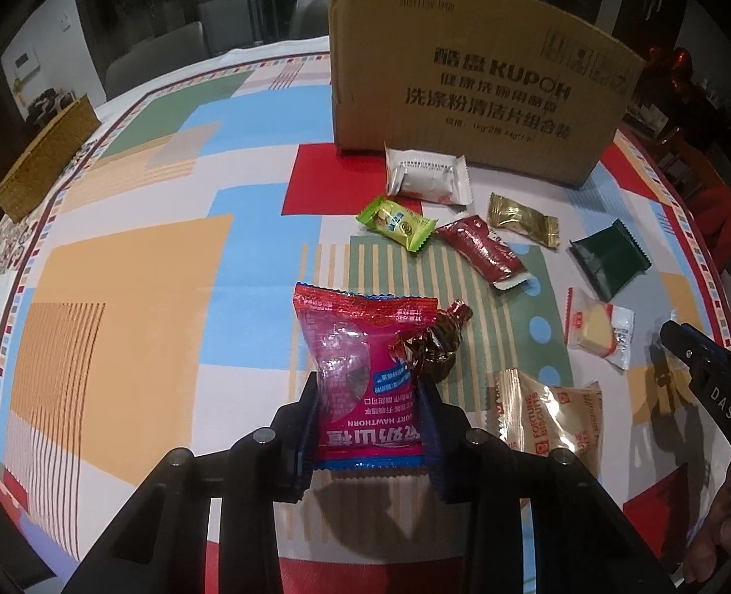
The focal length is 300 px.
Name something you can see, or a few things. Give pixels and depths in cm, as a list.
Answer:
- brown cardboard box [475,74]: 14.6 cm
- dark red packet [485,253]: 16.1 cm
- patterned tablecloth [132,267]: 17.5 cm
- pink-red hawthorn snack packet [364,364]: 9.6 cm
- gold candy [523,219]: 18.4 cm
- white packet [427,175]: 18.1 cm

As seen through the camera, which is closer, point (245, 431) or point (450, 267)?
point (245, 431)

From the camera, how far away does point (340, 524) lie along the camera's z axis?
0.358ft

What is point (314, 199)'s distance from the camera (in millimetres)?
199

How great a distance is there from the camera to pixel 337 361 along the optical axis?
9.9 cm

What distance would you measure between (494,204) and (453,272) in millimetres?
68

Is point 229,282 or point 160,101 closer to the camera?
point 229,282

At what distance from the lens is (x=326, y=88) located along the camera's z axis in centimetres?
29.6

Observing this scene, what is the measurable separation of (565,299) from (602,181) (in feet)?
0.648

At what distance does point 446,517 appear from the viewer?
0.110m

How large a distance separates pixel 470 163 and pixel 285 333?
0.199m

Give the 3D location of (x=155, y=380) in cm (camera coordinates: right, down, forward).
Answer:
(-12.4, 4.8, 13.8)

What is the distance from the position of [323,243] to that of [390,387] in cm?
11.3

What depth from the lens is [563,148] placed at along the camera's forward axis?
181mm

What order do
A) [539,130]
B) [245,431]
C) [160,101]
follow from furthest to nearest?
[160,101] > [539,130] > [245,431]

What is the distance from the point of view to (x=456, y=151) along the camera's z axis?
8.18 inches

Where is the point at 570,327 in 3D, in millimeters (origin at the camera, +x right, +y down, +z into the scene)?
(128, 18, 153)

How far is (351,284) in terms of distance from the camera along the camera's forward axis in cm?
16.8
